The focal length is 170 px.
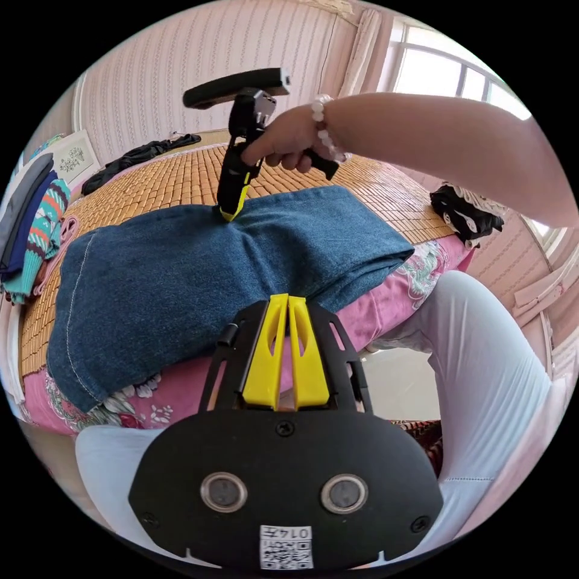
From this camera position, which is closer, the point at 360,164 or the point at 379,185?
the point at 379,185

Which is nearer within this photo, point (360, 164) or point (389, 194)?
point (389, 194)

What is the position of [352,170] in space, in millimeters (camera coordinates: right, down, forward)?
(244, -504, 558)

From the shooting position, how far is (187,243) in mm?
183

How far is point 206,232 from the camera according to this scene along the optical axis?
20.0 cm

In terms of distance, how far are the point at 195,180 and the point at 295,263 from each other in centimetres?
42.8

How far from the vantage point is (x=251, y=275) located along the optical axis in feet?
0.593

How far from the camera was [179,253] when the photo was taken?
172 mm

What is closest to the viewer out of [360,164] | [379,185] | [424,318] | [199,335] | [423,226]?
[199,335]

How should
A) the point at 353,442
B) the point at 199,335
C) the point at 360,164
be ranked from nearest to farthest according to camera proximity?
the point at 353,442 → the point at 199,335 → the point at 360,164

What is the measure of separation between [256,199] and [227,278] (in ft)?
0.576

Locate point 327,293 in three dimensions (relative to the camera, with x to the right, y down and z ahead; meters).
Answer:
(0.040, -0.002, 0.191)

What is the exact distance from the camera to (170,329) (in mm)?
126

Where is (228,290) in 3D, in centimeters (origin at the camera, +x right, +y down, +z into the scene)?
(-6.3, -0.4, 16.0)

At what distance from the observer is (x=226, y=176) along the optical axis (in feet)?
0.513

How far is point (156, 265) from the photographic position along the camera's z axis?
0.504 feet

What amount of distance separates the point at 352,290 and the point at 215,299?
6.28 inches

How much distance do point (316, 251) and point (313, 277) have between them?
0.037m

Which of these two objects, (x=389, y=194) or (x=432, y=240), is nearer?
(x=432, y=240)

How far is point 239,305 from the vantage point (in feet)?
0.505

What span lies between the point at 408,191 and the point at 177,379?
96.6 cm

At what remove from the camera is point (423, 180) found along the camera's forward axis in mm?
1076

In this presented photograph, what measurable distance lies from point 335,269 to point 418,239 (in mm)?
323
